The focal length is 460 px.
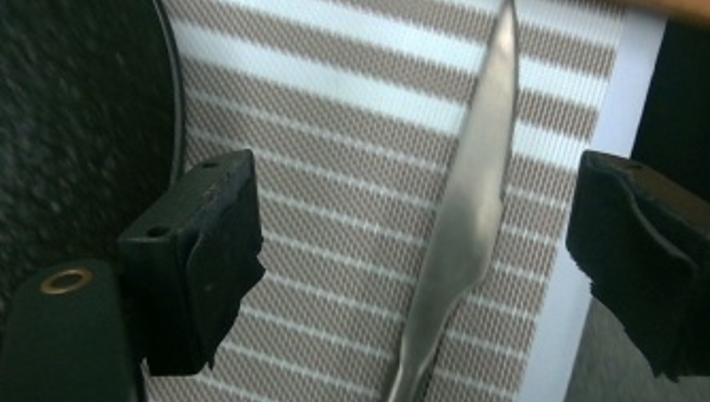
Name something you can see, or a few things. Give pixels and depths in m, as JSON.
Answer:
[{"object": "knife", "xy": [464, 230], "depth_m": 0.152}]

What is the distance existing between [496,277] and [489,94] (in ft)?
0.202

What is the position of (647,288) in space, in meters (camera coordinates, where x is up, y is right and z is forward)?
(-0.016, 0.052, 0.079)

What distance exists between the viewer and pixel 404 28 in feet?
0.525

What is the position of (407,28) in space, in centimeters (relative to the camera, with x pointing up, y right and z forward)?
(6.0, 1.8, 16.0)

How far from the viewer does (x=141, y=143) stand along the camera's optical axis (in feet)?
0.493

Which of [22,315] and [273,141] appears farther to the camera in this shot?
[273,141]

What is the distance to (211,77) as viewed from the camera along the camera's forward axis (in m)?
0.165

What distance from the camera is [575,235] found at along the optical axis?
0.102 m

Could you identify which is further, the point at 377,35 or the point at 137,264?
the point at 377,35

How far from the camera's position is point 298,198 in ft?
0.523

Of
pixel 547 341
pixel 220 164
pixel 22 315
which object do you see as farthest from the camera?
pixel 547 341

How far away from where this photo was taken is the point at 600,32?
0.154m

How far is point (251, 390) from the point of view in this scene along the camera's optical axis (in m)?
0.156

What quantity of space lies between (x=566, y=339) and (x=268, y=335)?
0.324ft

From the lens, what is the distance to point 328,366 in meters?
0.155

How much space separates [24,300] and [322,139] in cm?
10.6

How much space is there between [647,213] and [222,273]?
78 mm
